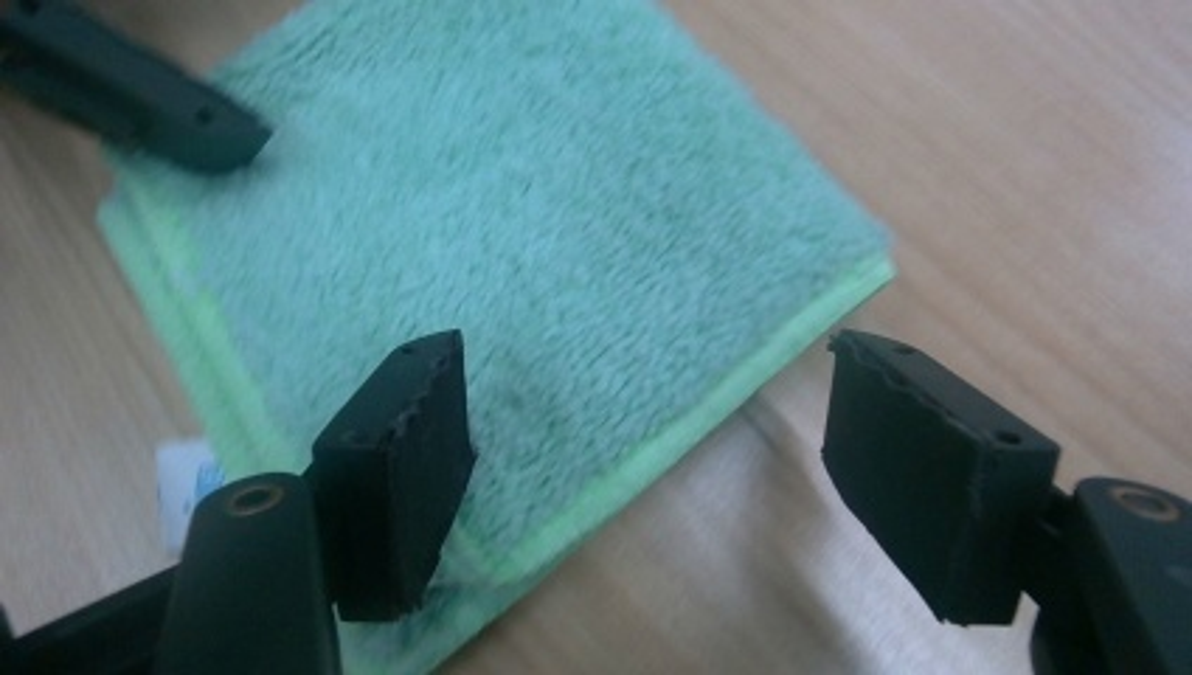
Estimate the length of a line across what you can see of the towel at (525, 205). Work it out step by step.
Real span ≈ 12.0 cm
Edge pixels: (218, 455), (709, 56)
Span in the image = √((709 - 218)² + (455 - 56)²) = 633 px
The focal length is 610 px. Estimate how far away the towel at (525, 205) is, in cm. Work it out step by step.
Distance from the camera = focal length × real span / span in the image = 610 × 12.0 / 633 = 11.6 cm
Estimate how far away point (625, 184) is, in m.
0.117
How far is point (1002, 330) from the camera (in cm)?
12.7
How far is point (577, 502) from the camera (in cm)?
10.7
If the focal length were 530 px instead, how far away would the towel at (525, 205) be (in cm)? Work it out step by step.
Distance from the camera = focal length × real span / span in the image = 530 × 12.0 / 633 = 10.0 cm
